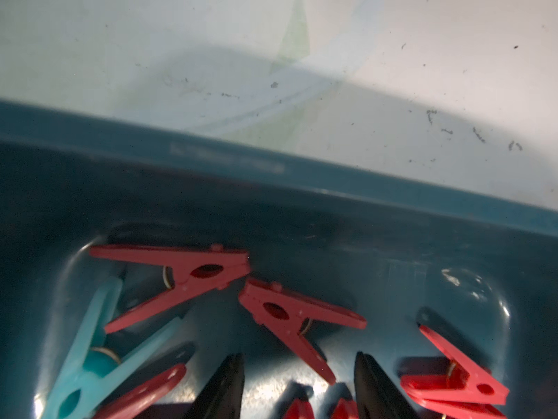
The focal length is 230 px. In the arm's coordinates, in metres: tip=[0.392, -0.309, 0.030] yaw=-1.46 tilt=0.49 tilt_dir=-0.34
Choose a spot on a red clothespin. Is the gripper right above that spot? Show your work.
Red clothespin: pixel (279, 309)
Spot straight below the gripper: (296, 347)
Offset right in the picture: about -0.007 m
Offset up in the picture: about 0.016 m
Picture right, in the arm's axes = (cos(yaw), sin(yaw)) = (cos(-1.46), sin(-1.46)) = (0.111, -0.994)
Picture up, in the arm's axes = (-sin(yaw), cos(yaw)) = (0.994, 0.111)
Move = offset right * picture right + offset up * picture up = -0.007 * (0.111, -0.994) + 0.016 * (0.994, 0.111) = (0.015, 0.009) m
Goal = tip + move = (0.392, -0.309) + (0.015, 0.009) = (0.407, -0.300) m
Length of the move = sqrt(0.015^2 + 0.009^2) = 0.017 m
Lined up (within 0.02 m)? 0.017 < 0.02, so yes
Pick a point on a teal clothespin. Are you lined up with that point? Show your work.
Teal clothespin: pixel (93, 374)
Spot straight below the gripper: (296, 347)
Offset right in the picture: about -0.074 m
Offset up in the picture: about 0.001 m
Picture right, in the arm's axes = (cos(yaw), sin(yaw)) = (cos(-1.46), sin(-1.46)) = (0.111, -0.994)
Picture up, in the arm's axes = (-sin(yaw), cos(yaw)) = (0.994, 0.111)
Move = offset right * picture right + offset up * picture up = -0.074 * (0.111, -0.994) + 0.001 * (0.994, 0.111) = (-0.007, 0.074) m
Goal = tip + move = (0.392, -0.309) + (-0.007, 0.074) = (0.385, -0.235) m
Length of the move = sqrt((-0.007)^2 + 0.074^2) = 0.074 m
Lined up (within 0.02 m)? 0.074 >= 0.02, so no
